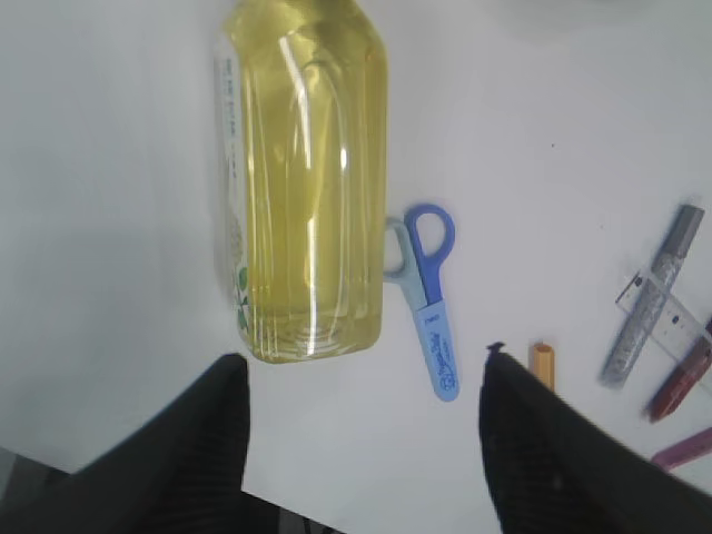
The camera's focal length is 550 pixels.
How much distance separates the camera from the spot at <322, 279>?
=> 21.8 cm
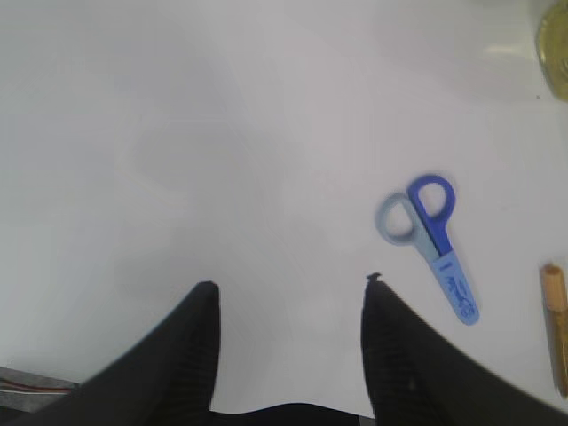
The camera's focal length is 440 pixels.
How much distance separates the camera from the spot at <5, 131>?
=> 22.1 cm
